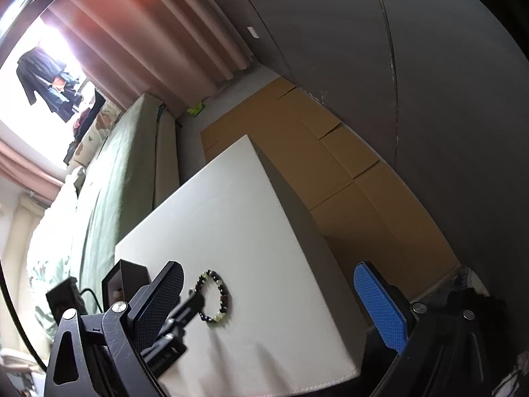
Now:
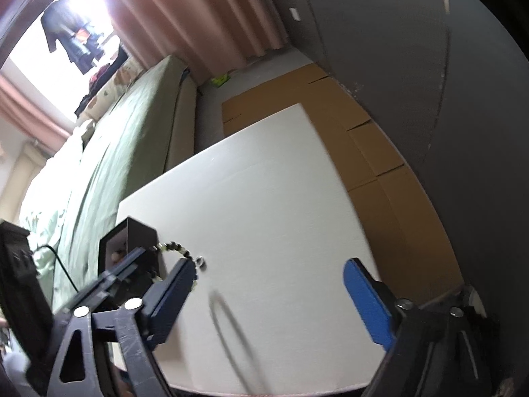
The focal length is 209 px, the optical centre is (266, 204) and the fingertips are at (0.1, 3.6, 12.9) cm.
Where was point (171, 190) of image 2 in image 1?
[154, 230]
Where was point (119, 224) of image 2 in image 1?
[114, 266]
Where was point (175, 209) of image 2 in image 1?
[158, 246]
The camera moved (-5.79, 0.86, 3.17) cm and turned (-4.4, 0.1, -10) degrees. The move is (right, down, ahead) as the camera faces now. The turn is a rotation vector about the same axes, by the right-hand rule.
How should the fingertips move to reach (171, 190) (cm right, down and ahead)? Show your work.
Match in image 1: (154, 230)
Lens distortion: too large to triangulate
Depth ~ 32.7 cm
Right of the camera ~ -16.1 cm
Down from the camera ~ -2.5 cm
Offset = (right, down, depth) - fingertips = (-16.1, -2.5, 32.7) - (0.1, 3.6, 12.9) = (-16.2, -6.1, 19.8) cm
Between the fingers? no
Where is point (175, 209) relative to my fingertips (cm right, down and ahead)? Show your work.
Match in image 1: (158, 246)
Lens distortion: too large to triangulate
Depth ~ 30.3 cm
Right of the camera ~ -14.3 cm
Down from the camera ~ 0.7 cm
Offset = (right, down, depth) - fingertips = (-14.3, 0.7, 30.3) - (0.1, 3.6, 12.9) = (-14.4, -2.9, 17.4) cm
Between the fingers? no
